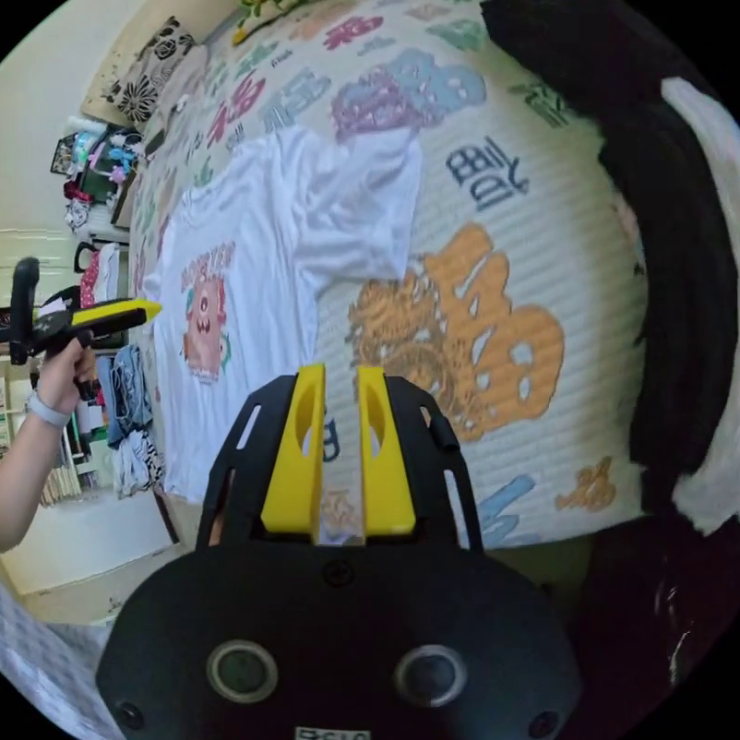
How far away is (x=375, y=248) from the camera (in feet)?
0.702

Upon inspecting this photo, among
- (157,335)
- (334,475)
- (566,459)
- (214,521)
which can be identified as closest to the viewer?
(214,521)

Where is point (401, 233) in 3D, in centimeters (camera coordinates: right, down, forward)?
(2.9, -11.3, 20.1)

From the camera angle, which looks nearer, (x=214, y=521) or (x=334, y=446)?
(x=214, y=521)

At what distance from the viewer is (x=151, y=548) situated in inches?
65.18

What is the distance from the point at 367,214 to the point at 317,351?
0.456 ft

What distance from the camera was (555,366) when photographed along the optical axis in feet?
0.523

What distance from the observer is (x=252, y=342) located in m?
0.298

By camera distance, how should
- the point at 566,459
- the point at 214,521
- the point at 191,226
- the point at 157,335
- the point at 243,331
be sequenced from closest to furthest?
the point at 214,521
the point at 566,459
the point at 243,331
the point at 191,226
the point at 157,335

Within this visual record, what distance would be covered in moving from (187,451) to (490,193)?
2.032 ft

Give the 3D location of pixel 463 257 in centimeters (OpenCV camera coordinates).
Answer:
(7.2, -8.4, 18.1)

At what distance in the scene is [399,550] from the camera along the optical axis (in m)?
0.049

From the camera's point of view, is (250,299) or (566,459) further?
(250,299)

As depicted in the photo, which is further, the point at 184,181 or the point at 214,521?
the point at 184,181

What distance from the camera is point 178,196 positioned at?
0.426m

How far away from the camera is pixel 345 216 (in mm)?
224

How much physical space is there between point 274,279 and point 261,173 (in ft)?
0.554

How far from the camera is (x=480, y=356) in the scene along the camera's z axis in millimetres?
184

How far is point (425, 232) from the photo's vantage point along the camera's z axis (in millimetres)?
192

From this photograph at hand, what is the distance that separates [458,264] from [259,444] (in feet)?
0.595

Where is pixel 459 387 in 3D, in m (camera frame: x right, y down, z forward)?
(0.069, 0.013, 0.192)

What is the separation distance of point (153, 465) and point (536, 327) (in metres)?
0.889

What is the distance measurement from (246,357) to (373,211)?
225 mm
